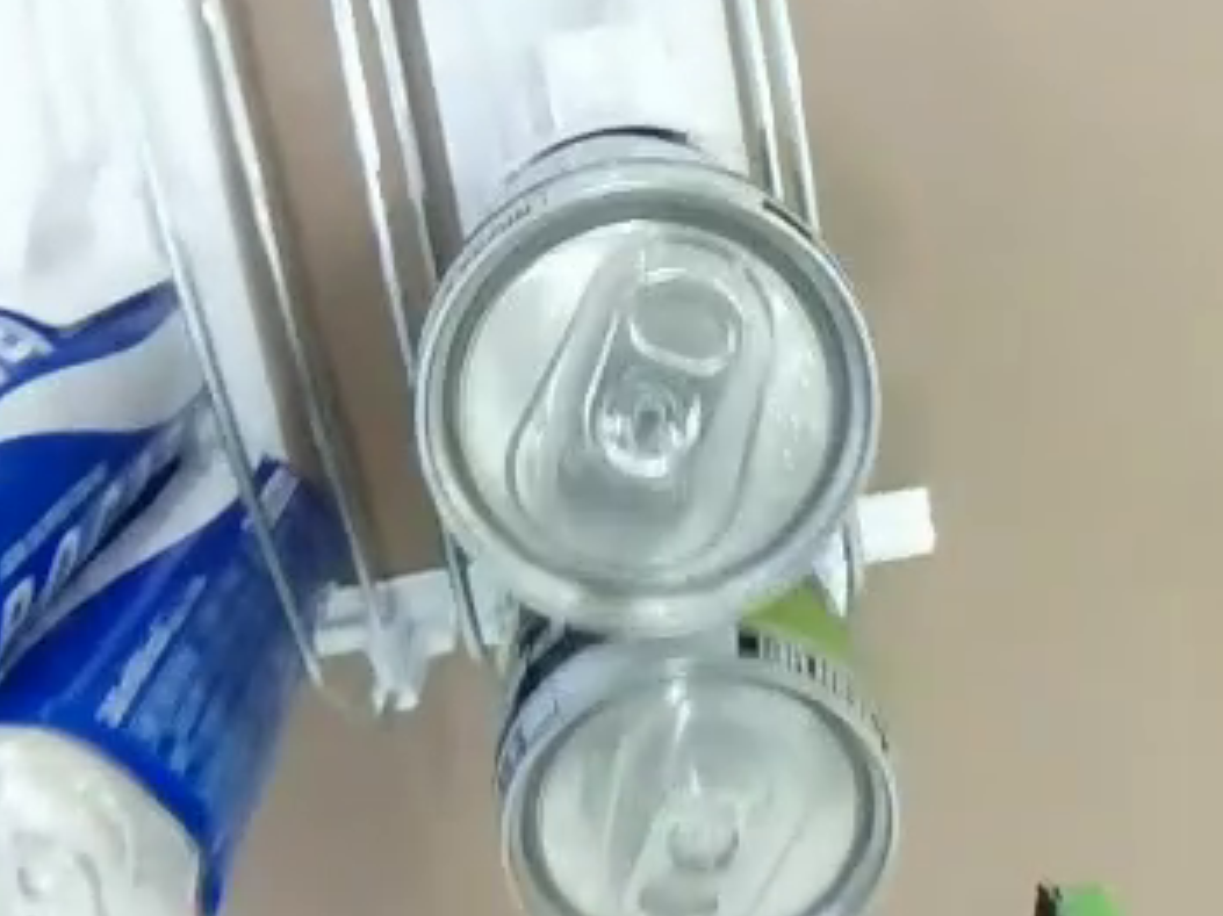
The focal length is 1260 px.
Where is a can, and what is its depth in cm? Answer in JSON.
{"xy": [649, 367], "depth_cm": 14.2}
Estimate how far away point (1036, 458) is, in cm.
30.3
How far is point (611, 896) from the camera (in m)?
0.167
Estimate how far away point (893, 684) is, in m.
0.326
